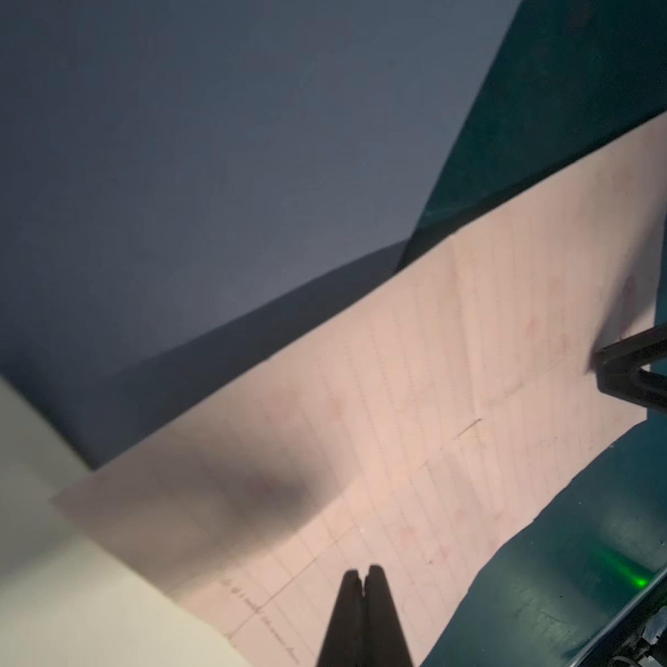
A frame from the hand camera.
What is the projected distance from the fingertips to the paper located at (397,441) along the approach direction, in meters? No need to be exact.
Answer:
Roughly 0.03 m
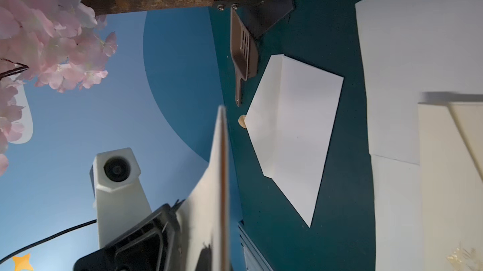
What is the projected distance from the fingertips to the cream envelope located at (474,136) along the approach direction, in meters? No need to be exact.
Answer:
Roughly 0.06 m
